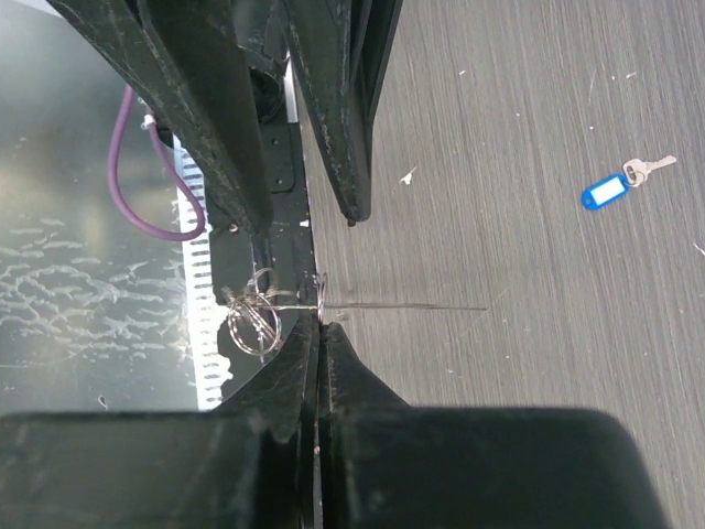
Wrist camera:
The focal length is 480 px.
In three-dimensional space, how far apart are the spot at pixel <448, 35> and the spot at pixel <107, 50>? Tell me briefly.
About 44.9 cm apart.
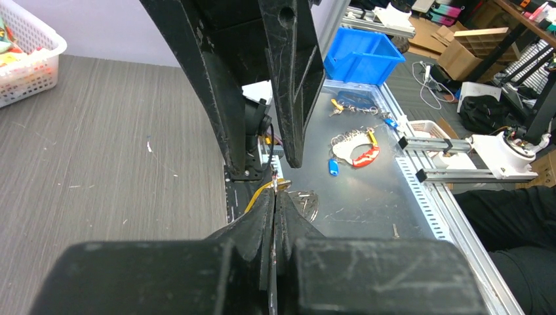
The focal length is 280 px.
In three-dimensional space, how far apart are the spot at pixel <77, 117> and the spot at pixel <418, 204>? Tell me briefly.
About 79.3 cm apart.
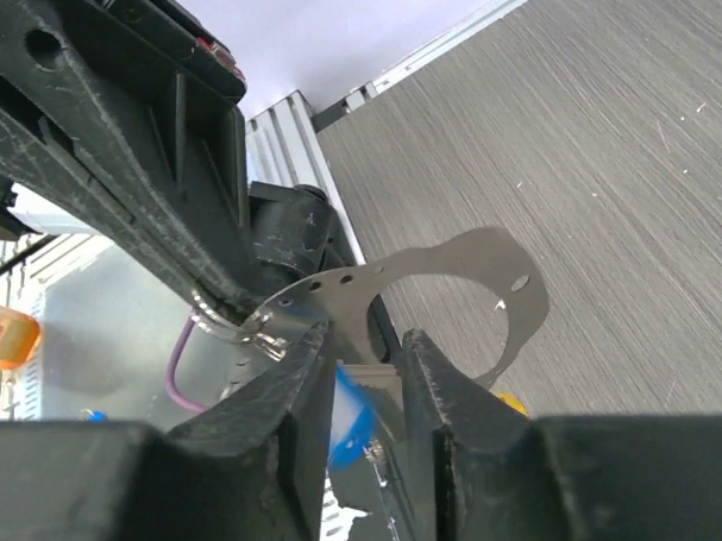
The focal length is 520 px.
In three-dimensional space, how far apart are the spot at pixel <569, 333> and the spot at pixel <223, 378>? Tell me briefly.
About 34.7 cm apart.
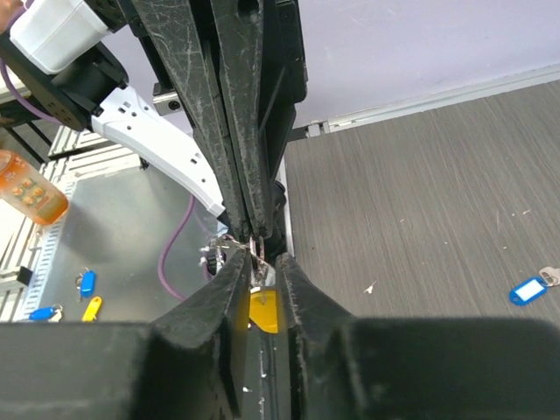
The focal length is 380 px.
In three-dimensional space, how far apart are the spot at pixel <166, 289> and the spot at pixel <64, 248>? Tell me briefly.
About 26.0 cm apart.
